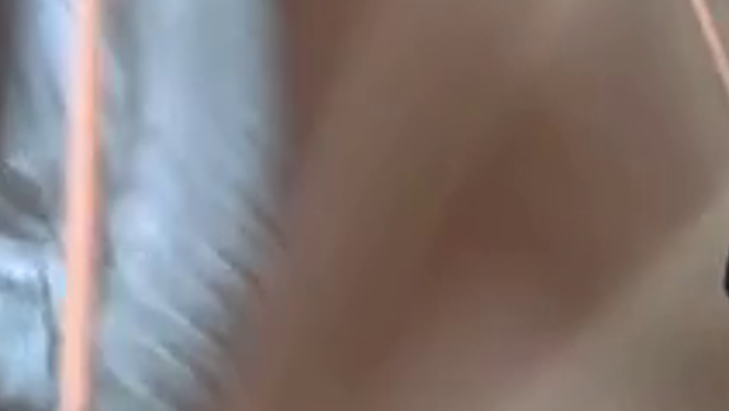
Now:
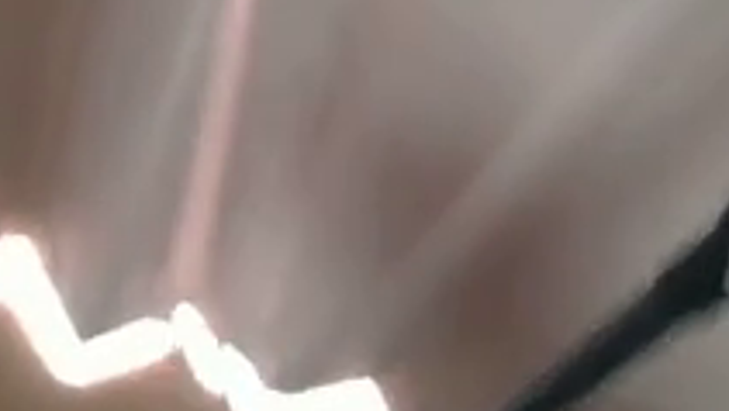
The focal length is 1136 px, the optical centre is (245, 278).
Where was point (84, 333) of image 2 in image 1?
out of view
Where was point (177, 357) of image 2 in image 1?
out of view
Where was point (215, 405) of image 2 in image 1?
out of view
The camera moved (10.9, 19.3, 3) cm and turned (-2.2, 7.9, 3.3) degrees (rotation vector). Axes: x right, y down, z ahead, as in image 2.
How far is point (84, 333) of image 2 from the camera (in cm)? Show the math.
Same point in image 1: out of view, so can't triangulate
Estimated depth: about 111.1 cm
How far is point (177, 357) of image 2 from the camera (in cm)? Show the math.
Same point in image 1: out of view, so can't triangulate
Estimated depth: about 113.1 cm
